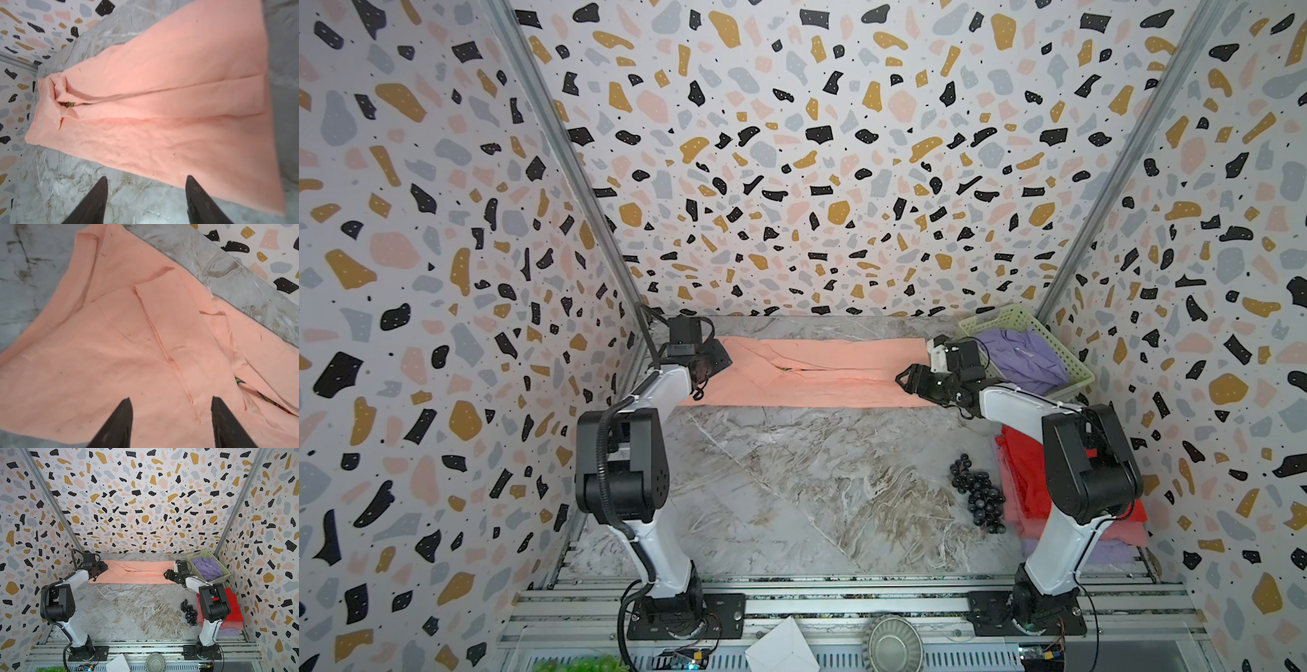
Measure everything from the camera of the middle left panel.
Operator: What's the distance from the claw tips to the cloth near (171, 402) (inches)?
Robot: 4.9
